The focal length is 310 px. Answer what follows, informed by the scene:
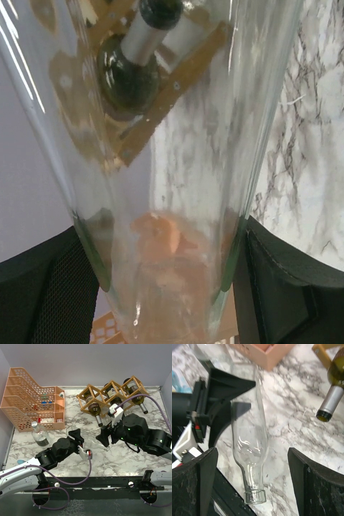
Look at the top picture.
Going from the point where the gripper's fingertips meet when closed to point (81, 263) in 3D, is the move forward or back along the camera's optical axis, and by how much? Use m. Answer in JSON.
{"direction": "back", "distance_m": 0.047}

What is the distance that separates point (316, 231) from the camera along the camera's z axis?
0.951 ft

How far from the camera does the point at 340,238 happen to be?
0.871ft

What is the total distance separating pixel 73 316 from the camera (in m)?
0.091

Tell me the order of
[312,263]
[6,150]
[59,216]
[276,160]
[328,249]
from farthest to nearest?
1. [59,216]
2. [6,150]
3. [276,160]
4. [328,249]
5. [312,263]

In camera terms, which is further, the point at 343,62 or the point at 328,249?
the point at 328,249

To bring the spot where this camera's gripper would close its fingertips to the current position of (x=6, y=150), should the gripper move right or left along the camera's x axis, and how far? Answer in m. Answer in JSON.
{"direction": "left", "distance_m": 0.315}

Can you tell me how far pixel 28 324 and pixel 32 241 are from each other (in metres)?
0.640

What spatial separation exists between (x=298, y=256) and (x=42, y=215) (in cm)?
63.5

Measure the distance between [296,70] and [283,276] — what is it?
0.916 feet

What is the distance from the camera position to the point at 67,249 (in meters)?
0.095

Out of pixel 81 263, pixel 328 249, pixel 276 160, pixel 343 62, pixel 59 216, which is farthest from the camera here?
pixel 59 216

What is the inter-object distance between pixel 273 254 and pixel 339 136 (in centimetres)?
21.5

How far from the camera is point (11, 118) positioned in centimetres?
60.0

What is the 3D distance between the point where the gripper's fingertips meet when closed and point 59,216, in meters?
0.562

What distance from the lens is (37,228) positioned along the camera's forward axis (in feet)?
2.102

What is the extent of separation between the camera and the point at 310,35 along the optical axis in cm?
28.4

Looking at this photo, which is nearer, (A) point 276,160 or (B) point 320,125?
(B) point 320,125

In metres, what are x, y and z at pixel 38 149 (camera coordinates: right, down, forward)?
(-0.264, -0.045, 0.623)

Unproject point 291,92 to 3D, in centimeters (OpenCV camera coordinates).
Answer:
(12.1, -8.1, 30.9)

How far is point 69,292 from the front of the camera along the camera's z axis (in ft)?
0.287

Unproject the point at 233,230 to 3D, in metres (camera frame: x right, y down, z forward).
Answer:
(0.025, 0.024, 0.124)

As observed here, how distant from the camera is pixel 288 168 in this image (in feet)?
1.048

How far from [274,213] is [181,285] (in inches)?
10.23

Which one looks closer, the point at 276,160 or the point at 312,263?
the point at 312,263

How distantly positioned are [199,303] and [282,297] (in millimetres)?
47

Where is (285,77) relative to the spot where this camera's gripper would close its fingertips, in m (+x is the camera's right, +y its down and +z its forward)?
(0.119, -0.118, 0.166)
